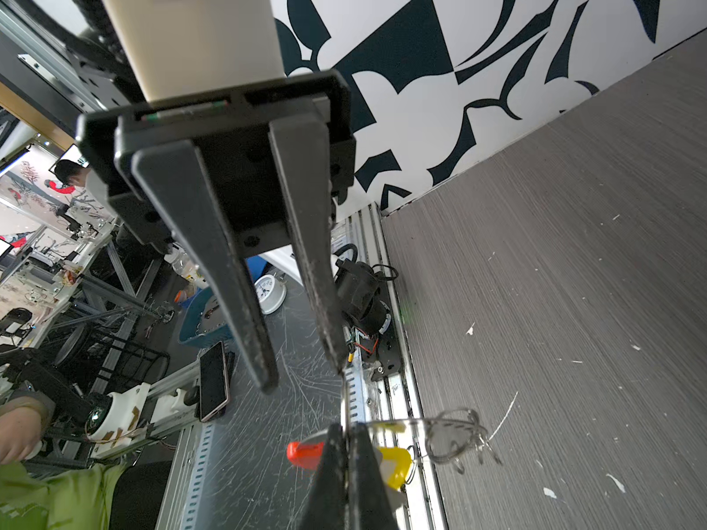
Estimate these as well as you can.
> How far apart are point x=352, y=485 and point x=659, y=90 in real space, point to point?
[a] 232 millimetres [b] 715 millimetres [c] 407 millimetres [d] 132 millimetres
b
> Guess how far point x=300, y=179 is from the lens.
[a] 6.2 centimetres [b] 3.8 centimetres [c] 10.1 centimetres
c
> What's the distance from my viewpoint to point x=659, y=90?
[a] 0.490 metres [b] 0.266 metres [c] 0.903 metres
a
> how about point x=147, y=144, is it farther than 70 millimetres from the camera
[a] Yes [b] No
a
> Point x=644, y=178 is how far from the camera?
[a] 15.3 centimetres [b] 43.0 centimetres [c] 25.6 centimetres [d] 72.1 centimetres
b
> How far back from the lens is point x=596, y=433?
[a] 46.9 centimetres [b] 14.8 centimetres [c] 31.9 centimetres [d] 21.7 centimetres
c
